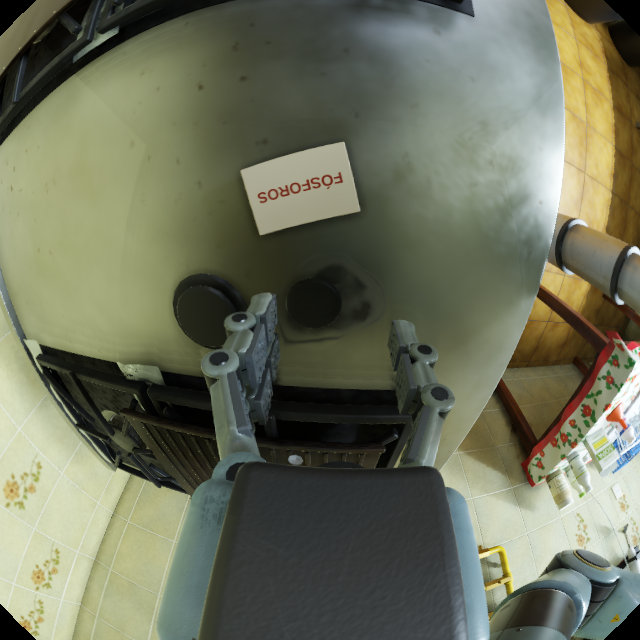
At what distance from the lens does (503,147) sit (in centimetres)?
13.6

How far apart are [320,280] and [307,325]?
0.141ft

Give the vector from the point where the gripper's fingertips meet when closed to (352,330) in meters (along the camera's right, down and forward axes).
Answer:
(0.021, 0.000, 0.085)

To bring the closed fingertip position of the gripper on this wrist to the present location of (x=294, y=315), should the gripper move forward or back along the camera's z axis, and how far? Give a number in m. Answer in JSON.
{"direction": "forward", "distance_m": 0.074}

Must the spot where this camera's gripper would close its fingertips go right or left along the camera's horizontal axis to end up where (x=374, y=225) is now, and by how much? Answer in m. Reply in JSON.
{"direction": "right", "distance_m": 0.033}

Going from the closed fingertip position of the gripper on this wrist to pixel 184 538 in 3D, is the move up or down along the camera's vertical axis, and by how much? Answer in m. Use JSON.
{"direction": "down", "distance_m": 0.036}

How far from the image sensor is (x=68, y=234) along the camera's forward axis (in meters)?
0.185

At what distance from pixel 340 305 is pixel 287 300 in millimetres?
44

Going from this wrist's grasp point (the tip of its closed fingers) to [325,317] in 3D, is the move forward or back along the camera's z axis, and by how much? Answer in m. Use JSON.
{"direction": "forward", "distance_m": 0.073}

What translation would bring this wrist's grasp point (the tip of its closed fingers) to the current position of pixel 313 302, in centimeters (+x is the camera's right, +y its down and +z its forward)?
(-1.3, -2.4, 6.6)

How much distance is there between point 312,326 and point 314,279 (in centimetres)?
4.3

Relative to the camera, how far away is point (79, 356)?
0.281 m

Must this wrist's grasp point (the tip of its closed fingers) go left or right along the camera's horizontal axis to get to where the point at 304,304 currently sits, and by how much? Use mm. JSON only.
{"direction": "left", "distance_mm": 21}

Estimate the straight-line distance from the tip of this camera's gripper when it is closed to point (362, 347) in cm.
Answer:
10.1

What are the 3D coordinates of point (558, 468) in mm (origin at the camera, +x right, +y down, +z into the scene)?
(959, 597, 589)

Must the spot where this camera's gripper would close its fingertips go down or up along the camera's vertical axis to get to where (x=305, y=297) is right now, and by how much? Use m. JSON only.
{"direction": "up", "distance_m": 0.028}

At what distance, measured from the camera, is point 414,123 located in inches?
5.48

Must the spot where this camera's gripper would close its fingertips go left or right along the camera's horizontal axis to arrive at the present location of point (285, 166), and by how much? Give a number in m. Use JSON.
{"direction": "left", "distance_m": 0.030}

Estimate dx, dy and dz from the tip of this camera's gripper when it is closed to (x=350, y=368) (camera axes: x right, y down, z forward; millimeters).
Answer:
(23, 39, 108)

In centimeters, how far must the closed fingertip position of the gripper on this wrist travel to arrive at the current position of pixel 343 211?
8.1
